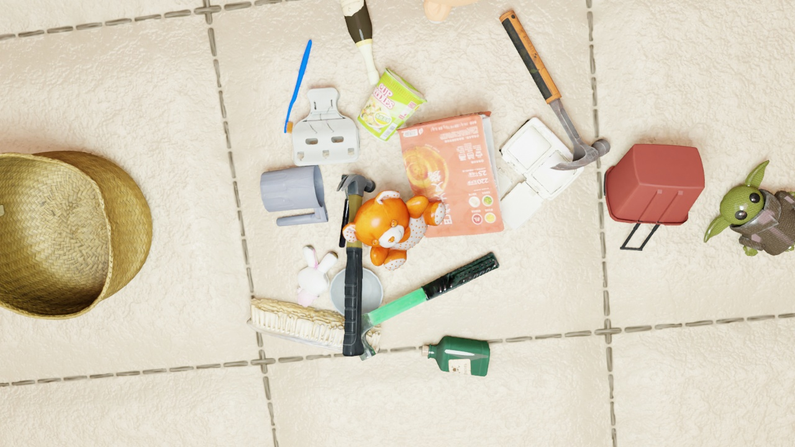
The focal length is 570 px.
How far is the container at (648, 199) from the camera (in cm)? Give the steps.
Edges: (640, 143), (640, 250)
Actual size across the line of sight: about 19.6 cm
Size in the image = 250 - 143 = 107 px
Depth = focal length * actual size / size in the image = 570 * 19.6 / 107 = 104.4 cm
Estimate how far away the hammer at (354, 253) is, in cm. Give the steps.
Edges: (357, 174), (344, 356)
Actual size across the line of sight: about 33.3 cm
Size in the image = sqrt((357 - 344)^2 + (356 - 174)^2) = 182 px
Depth = focal length * actual size / size in the image = 570 * 33.3 / 182 = 104.3 cm
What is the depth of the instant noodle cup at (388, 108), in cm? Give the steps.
Edges: (408, 82), (368, 131)
Actual size across the line of sight: about 11.6 cm
Size in the image = sqrt((408 - 368)^2 + (131 - 82)^2) = 63 px
Depth = focal length * actual size / size in the image = 570 * 11.6 / 63 = 105.0 cm
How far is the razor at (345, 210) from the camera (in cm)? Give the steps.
Edges: (343, 174), (344, 247)
Actual size across the line of sight: about 14.3 cm
Size in the image = sqrt((344 - 343)^2 + (247 - 174)^2) = 73 px
Depth = focal length * actual size / size in the image = 570 * 14.3 / 73 = 111.7 cm
